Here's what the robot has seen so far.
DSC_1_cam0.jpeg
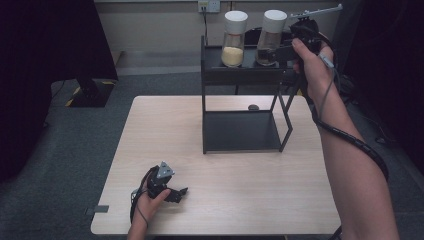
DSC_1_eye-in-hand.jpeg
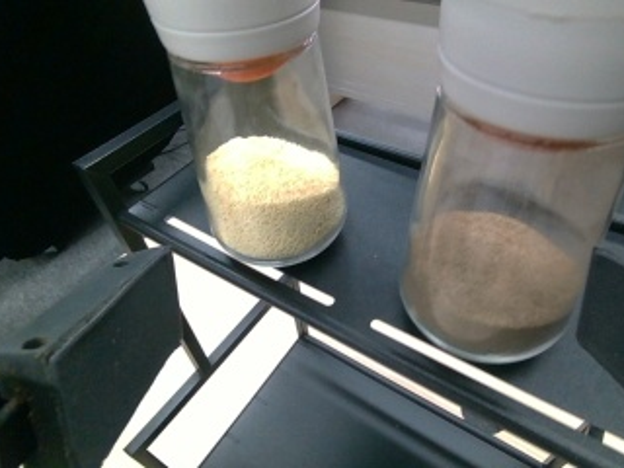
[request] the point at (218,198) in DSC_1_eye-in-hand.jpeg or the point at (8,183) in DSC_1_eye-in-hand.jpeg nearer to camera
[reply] point at (218,198) in DSC_1_eye-in-hand.jpeg
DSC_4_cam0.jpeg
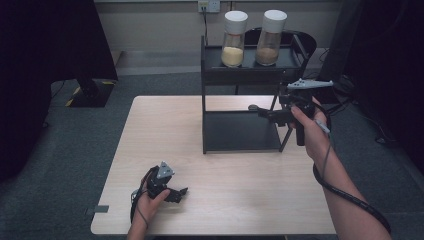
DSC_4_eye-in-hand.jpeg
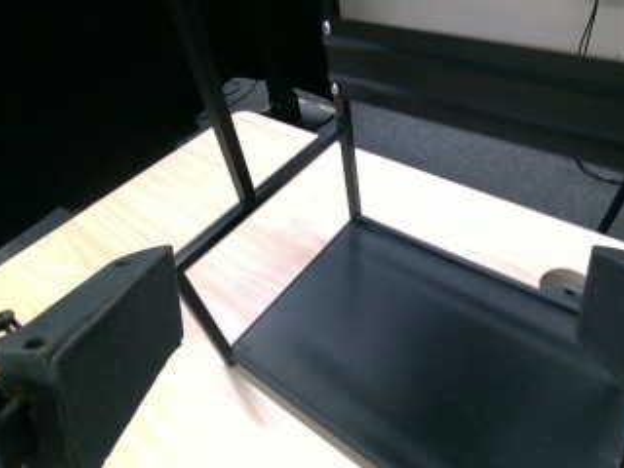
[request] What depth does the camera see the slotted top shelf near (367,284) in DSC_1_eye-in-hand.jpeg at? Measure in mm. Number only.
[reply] 200
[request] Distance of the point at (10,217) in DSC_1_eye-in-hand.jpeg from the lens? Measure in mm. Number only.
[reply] 1278
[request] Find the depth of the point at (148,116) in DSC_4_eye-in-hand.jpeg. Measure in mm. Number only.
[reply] 1431
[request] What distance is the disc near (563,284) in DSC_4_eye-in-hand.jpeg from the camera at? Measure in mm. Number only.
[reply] 373
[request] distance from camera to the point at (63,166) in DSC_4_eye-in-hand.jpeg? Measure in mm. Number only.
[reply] 1293
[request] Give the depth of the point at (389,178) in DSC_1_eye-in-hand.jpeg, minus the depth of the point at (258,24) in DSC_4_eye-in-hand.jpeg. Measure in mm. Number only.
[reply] -1192
